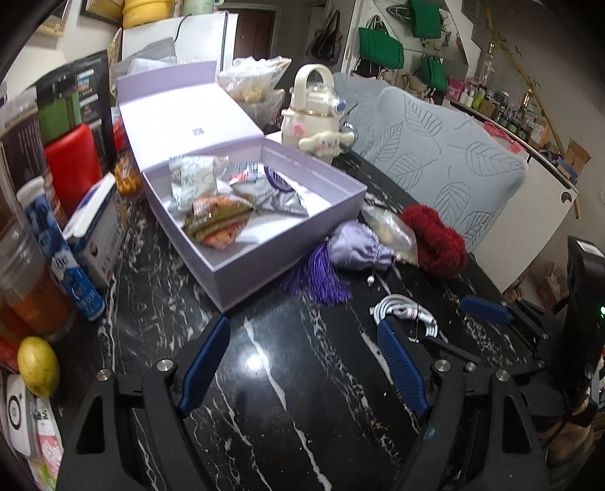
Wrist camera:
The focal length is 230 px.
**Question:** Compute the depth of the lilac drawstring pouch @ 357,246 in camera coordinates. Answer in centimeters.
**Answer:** roughly 24.3 centimeters

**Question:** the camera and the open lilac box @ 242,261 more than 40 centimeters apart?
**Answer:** no

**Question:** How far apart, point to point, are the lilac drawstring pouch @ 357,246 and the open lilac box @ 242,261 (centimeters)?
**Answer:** roughly 12.4 centimeters

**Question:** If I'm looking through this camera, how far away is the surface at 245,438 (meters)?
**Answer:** roughly 0.131 meters

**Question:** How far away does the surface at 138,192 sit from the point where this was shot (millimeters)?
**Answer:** roughly 289 millimeters

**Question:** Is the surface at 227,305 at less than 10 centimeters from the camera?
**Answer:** no

